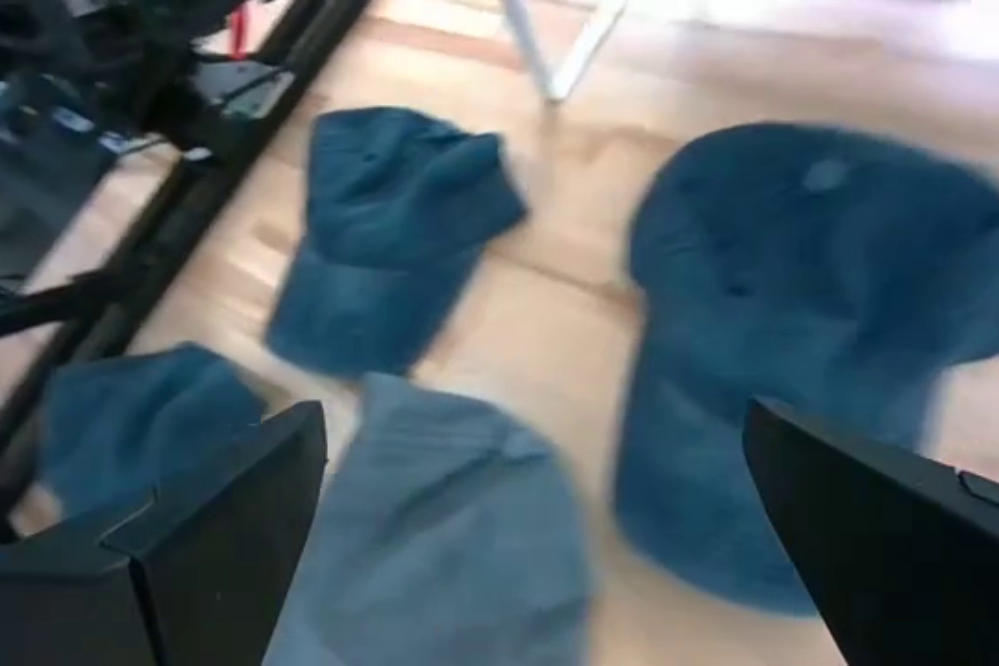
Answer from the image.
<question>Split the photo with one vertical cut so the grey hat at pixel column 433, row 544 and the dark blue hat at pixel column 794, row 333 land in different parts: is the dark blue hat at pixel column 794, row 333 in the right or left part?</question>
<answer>right</answer>
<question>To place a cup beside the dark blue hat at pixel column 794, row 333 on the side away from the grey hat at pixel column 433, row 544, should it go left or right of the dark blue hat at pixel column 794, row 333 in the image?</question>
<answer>right</answer>
